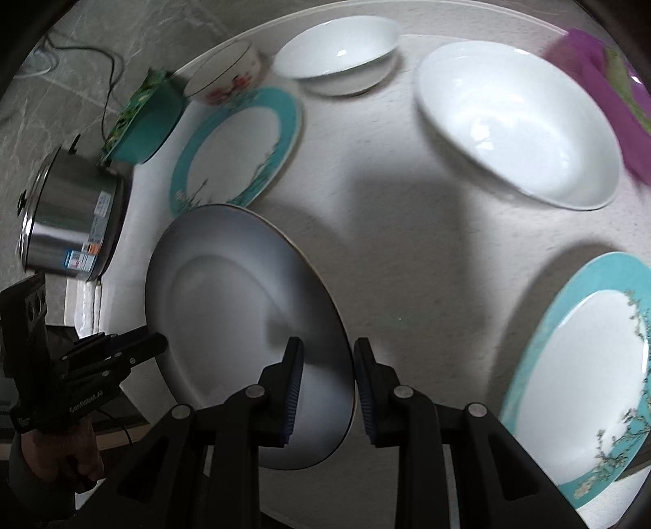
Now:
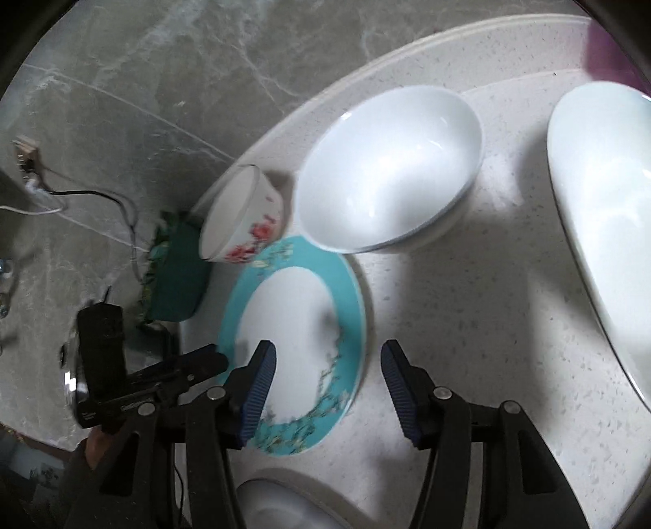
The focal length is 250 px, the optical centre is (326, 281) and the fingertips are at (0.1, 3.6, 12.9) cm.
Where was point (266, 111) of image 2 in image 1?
[273, 6]
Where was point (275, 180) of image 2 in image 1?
[260, 53]
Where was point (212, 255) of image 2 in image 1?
[196, 92]
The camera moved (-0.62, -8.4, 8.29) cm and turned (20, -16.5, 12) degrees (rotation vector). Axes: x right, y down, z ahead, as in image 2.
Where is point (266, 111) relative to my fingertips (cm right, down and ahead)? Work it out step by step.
In image 1: (273, 6)
Lens distortion: too large to triangulate
Depth ≈ 21.3 cm
Right of the camera ≈ -6.2 cm
Down from the camera ≈ -17.9 cm
Offset = (right, down, depth) − fingertips = (-6.2, -17.9, 21.3) − (0.1, 3.6, 12.9) = (-6.3, -21.5, 8.4) cm
If I closed now, would that point be between the fingertips? no
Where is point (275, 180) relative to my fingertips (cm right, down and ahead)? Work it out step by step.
In image 1: (260, 53)
Lens distortion: too large to triangulate
Depth ≈ 29.9 cm
Right of the camera ≈ -6.5 cm
Down from the camera ≈ -13.1 cm
Offset = (right, down, depth) − fingertips = (-6.5, -13.1, 29.9) − (0.1, 3.6, 12.9) = (-6.6, -16.7, 17.0) cm
If I closed now, would that point be between the fingertips? no
